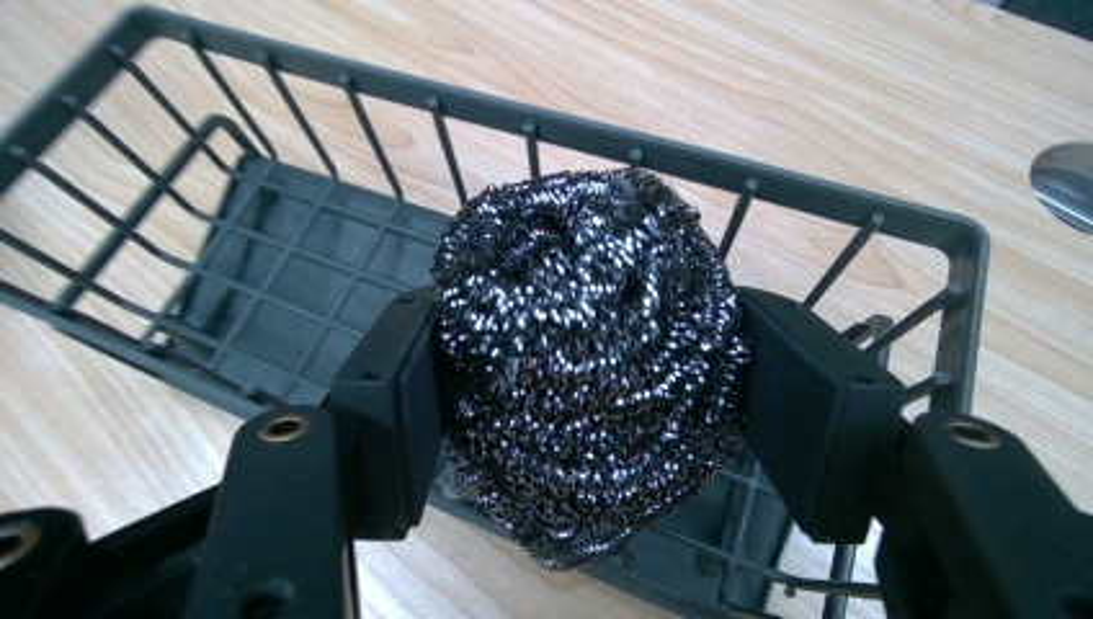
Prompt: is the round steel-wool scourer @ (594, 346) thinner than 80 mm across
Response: yes

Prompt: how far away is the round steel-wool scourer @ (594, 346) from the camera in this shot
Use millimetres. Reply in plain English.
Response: Roughly 83 mm.

